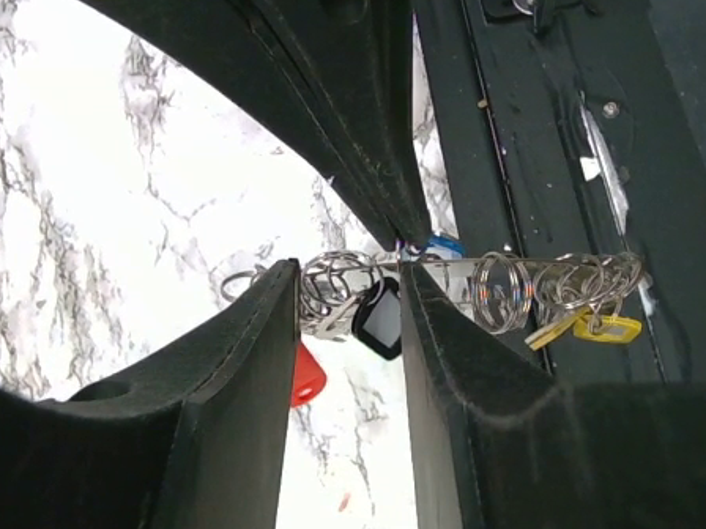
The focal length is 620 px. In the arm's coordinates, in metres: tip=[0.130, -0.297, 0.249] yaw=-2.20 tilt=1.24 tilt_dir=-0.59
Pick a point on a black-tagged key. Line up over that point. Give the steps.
Black-tagged key: pixel (377, 320)
Where the gripper would land: (367, 306)
Gap right in the image ≈ 0.003 m
Gap up in the image ≈ -0.003 m
Image right, in the arm's axes = (cos(yaw), sin(yaw)) = (cos(-2.20), sin(-2.20)) = (-0.589, -0.808)
Image up, in the arm's axes = (-sin(yaw), cos(yaw)) = (0.808, -0.589)
Move = gap right × image right + gap up × image up = 0.003 × (-0.589, -0.808) + (-0.003) × (0.808, -0.589) = (-0.004, -0.001) m
New position = tip + move = (0.130, -0.297) + (-0.004, -0.001) = (0.126, -0.298) m
Distance to move = √((-0.004)² + (-0.001)²) = 0.004 m
Lined up already (within 0.02 m)? 0.004 < 0.02, so yes
